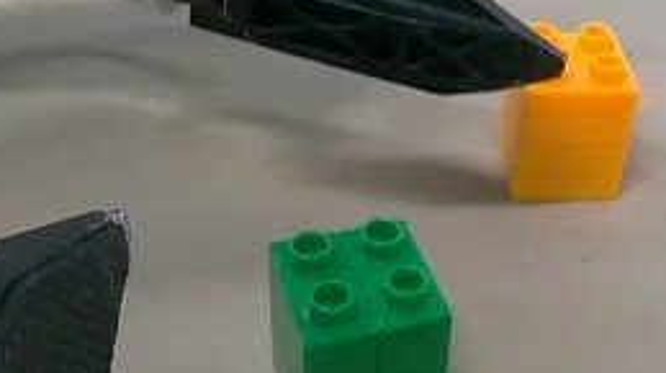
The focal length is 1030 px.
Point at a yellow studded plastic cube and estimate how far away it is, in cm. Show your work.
Position in the image: (564, 127)
Endpoints: (570, 32), (570, 199)
Apparent size = 199 - 32 = 167 px
Physical size ≈ 4.5 cm
Distance = focal length · physical size / apparent size = 1030 · 4.5 / 167 = 27.8 cm
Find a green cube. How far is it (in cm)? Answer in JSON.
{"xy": [405, 294], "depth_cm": 19.2}
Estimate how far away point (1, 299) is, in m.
0.073
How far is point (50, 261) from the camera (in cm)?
8.1
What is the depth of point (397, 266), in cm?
19.8
